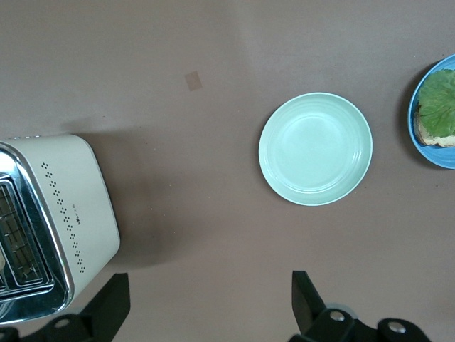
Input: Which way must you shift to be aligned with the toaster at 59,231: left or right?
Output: left
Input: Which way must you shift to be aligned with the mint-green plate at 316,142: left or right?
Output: right
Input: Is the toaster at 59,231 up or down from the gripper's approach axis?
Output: down
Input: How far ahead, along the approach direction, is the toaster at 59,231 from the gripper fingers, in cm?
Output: about 20.1 cm
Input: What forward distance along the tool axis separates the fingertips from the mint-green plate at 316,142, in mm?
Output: about 342 mm
